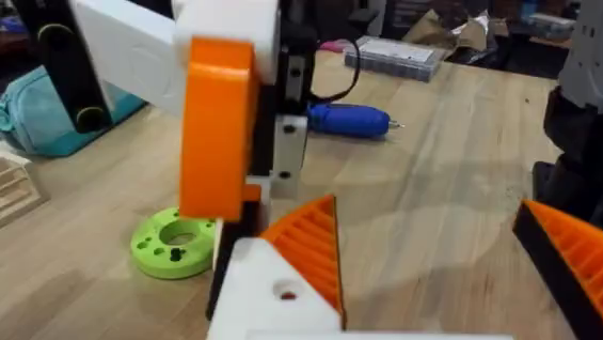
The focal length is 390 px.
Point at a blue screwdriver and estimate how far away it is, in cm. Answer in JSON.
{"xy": [337, 119], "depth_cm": 57.1}
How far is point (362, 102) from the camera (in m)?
0.702
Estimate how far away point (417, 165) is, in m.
0.550
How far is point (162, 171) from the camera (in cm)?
49.9
